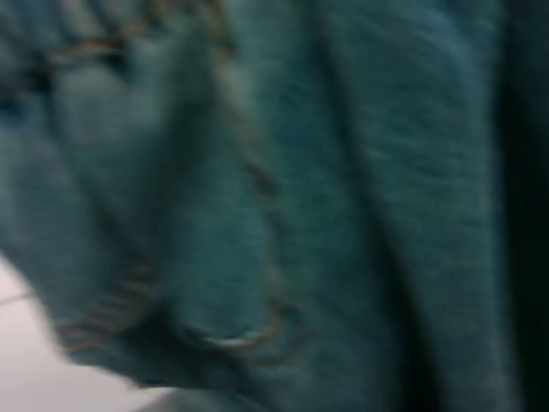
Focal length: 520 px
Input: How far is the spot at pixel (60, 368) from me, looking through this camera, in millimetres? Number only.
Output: 275
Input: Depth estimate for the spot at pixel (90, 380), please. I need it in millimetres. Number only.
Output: 271
